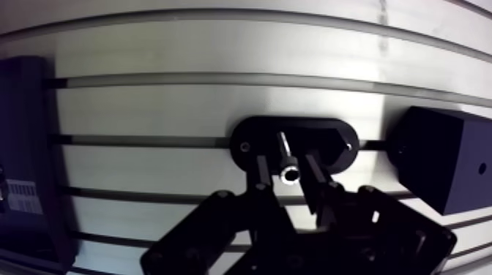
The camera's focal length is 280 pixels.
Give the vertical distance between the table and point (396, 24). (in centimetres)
0.0 centimeters

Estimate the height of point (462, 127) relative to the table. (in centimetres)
6.9 centimeters

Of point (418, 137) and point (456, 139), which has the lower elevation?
point (418, 137)

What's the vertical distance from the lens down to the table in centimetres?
21.3 centimeters

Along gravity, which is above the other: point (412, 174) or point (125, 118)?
point (412, 174)

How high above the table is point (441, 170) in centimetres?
5.6 centimeters

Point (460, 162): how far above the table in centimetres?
7.0 centimeters

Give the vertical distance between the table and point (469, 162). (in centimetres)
7.0 centimeters

